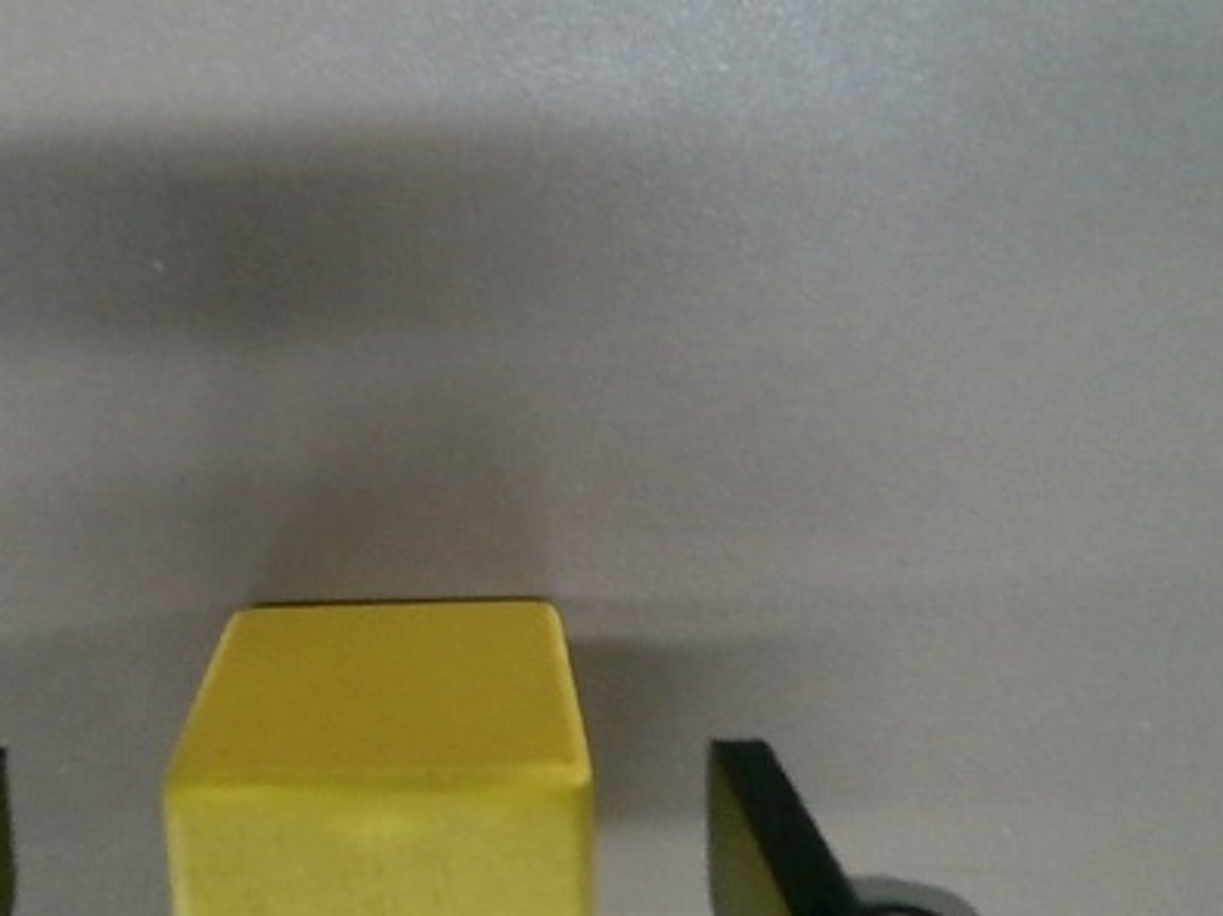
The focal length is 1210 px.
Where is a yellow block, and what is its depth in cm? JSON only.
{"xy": [380, 774], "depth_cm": 13.9}
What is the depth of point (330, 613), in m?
0.179
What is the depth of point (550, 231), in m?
0.171
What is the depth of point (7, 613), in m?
0.183
